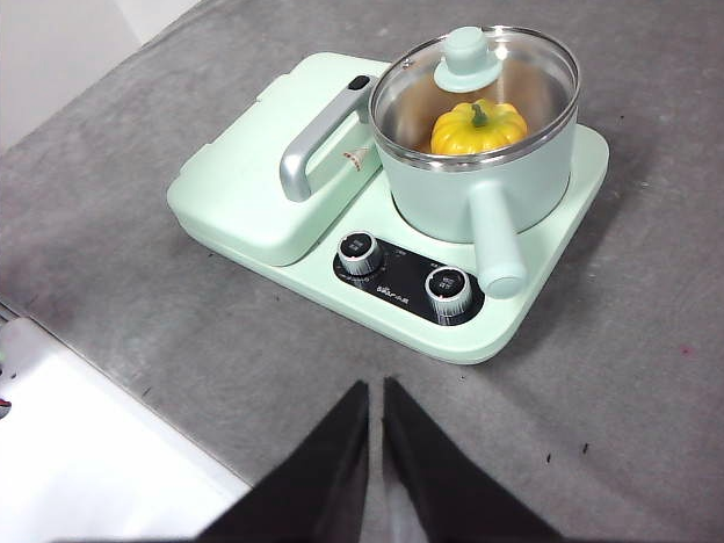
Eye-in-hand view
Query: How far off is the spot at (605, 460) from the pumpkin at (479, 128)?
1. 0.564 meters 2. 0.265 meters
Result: 2
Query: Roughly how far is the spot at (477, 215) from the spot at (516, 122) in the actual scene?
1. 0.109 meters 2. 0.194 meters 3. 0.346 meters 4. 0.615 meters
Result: 1
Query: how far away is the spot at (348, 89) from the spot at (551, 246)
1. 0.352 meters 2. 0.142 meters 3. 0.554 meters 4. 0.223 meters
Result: 4
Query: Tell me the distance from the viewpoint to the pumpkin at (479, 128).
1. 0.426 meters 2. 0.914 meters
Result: 1
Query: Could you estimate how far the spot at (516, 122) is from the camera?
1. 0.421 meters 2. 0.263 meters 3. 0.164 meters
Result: 1
